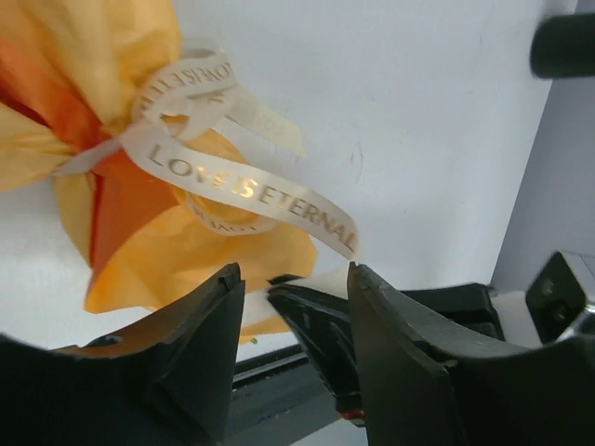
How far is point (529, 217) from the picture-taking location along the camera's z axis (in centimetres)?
76.4

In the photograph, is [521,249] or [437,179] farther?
[521,249]

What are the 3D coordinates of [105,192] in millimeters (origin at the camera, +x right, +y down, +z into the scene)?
(-105, -20, 195)

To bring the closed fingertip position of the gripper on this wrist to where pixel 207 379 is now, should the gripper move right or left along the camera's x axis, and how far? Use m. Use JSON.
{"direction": "left", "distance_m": 0.022}

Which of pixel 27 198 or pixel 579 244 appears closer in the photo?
pixel 27 198

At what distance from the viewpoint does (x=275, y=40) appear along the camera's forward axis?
0.313 m

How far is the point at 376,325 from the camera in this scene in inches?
3.75

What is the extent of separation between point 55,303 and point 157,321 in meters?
0.236

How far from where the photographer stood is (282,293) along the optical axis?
0.202 meters

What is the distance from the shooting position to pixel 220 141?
255mm

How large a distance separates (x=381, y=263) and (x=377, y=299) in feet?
1.383

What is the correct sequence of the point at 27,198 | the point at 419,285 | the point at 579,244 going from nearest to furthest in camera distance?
the point at 27,198, the point at 419,285, the point at 579,244

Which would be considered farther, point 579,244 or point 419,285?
point 579,244

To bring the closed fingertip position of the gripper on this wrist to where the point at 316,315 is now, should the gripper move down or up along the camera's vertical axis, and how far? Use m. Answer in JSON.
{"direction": "down", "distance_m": 0.031}

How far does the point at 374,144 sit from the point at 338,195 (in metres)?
0.076

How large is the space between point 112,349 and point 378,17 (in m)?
0.411

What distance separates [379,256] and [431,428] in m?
0.448

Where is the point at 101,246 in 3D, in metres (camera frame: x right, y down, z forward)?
(-0.104, 0.009, 0.189)

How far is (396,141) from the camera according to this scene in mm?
453

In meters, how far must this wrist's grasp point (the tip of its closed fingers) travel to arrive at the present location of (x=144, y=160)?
0.095

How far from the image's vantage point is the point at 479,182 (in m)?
0.617

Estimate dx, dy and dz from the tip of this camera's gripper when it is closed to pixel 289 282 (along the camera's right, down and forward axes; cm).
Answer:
(-0.4, 1.3, 5.8)

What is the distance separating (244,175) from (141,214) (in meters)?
0.054

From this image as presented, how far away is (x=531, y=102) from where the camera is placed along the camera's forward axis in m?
0.647

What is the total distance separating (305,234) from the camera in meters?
0.309

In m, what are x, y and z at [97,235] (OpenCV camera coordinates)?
(-0.110, 0.004, 0.197)

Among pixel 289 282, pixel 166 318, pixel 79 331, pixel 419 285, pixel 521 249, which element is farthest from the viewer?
pixel 521 249
